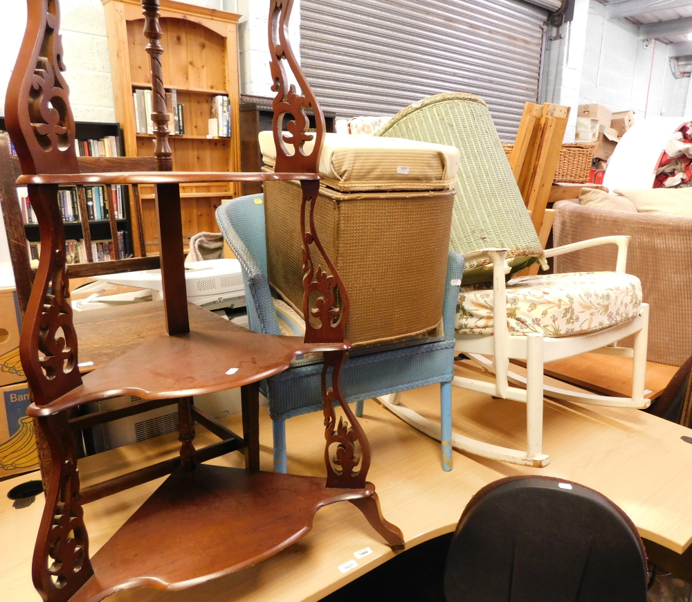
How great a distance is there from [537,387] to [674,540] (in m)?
0.41

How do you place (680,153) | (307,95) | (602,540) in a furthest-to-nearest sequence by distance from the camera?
(680,153)
(307,95)
(602,540)

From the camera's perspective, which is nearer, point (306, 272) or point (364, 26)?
point (306, 272)

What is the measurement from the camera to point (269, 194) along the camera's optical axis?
118 centimetres

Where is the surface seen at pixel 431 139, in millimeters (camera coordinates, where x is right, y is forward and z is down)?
(226, 1311, -427)

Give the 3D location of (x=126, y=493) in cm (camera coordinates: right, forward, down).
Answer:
(-52, 118, 46)

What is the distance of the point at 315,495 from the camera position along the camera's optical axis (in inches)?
37.3

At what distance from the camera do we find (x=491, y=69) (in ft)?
15.2

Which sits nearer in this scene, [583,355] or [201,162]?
[583,355]

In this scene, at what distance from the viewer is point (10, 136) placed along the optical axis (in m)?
0.61

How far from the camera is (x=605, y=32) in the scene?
560cm

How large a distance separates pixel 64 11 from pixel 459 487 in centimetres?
294

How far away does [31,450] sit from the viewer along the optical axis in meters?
1.17

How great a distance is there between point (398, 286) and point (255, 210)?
46 cm

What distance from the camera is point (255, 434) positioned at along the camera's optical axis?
3.55ft

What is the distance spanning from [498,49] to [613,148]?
1467mm

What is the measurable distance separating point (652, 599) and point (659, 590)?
0.07 m

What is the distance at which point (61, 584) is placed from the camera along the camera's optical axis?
725mm

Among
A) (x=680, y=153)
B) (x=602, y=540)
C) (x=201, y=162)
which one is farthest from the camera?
(x=201, y=162)

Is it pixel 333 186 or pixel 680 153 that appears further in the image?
pixel 680 153

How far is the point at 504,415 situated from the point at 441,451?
0.37m

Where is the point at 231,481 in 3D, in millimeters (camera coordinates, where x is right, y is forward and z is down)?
(-232, 1004, 365)

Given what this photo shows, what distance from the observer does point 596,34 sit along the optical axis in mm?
5508
